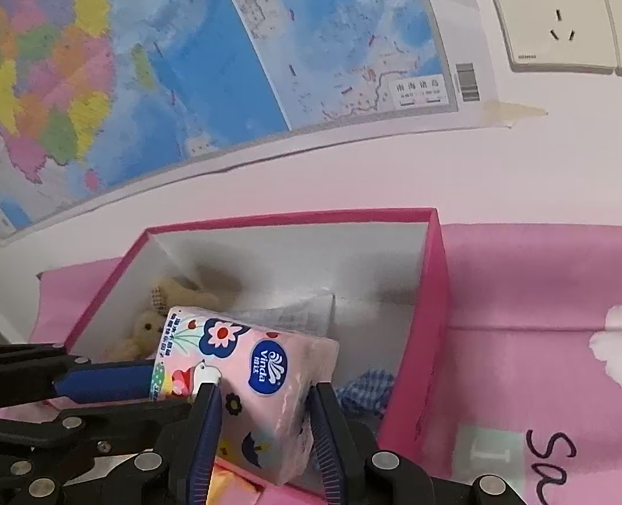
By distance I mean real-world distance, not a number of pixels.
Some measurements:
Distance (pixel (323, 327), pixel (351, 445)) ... 0.21 meters
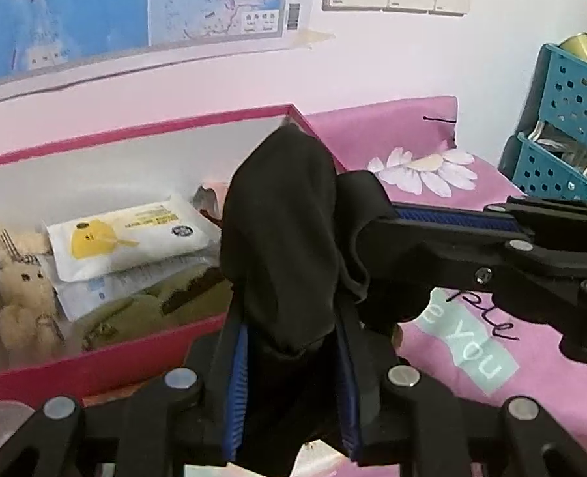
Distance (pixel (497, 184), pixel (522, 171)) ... 0.43 meters
